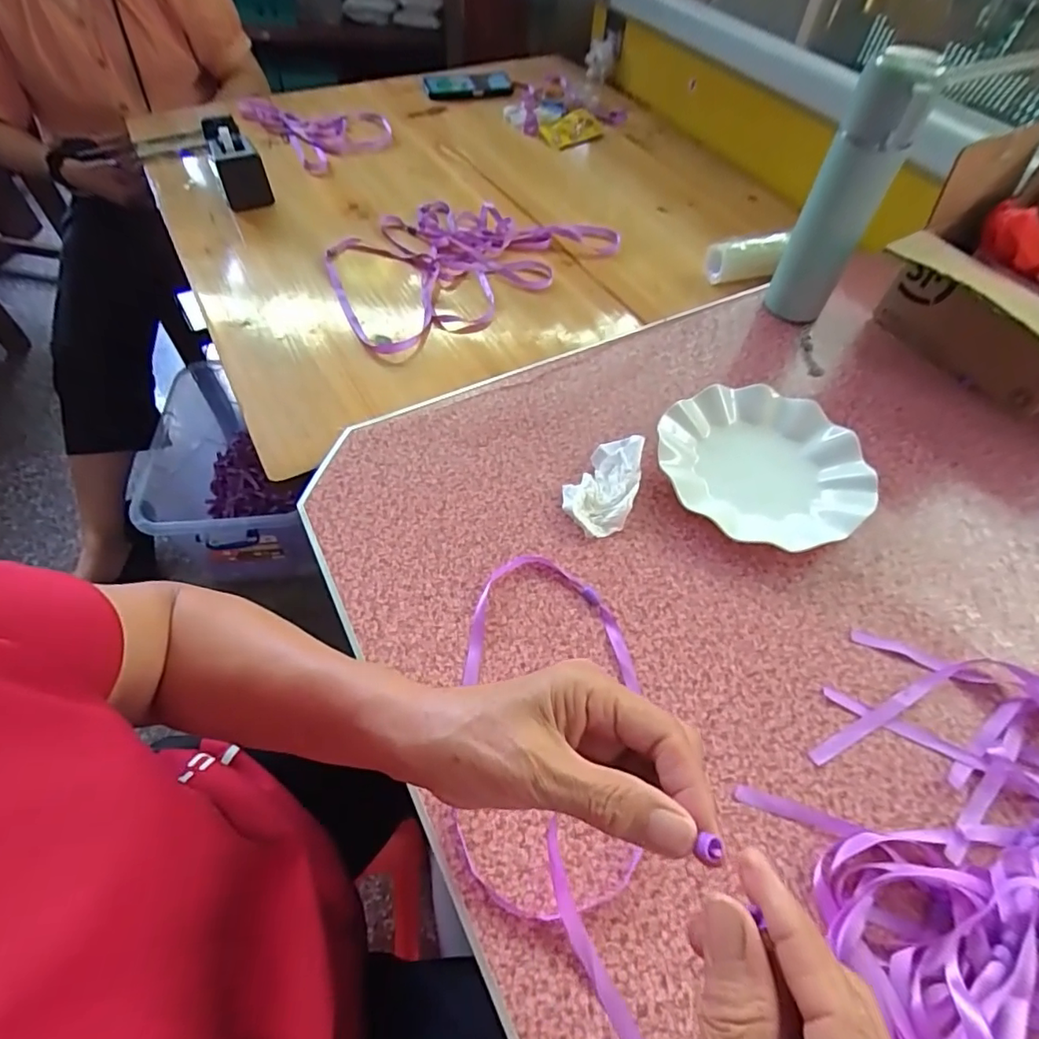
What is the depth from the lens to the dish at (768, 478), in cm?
51.6
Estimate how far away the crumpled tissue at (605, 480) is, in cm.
49.8
